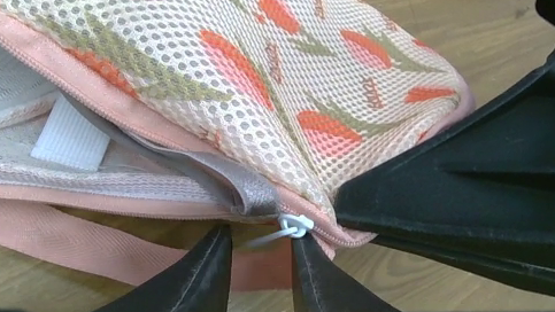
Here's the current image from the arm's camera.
1. The bag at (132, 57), the pink strap: which is nearer to the fingertips?
[1] the bag
[2] the pink strap
[1]
